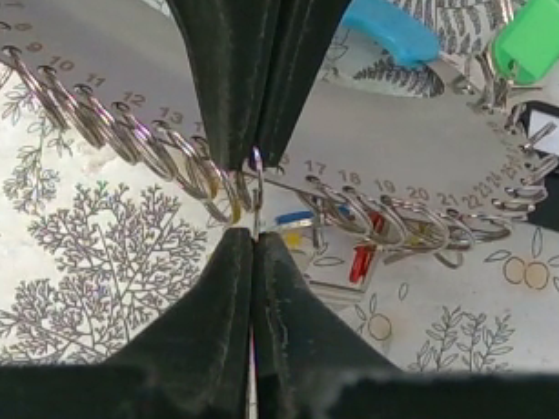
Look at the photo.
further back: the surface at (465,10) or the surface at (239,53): The surface at (465,10).
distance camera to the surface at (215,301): 10cm.
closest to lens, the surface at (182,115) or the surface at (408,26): The surface at (182,115).
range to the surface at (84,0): 19cm.
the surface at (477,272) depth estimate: 25cm.
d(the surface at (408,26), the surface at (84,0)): 11cm.
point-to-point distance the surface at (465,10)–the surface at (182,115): 14cm.
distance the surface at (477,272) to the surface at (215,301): 16cm.
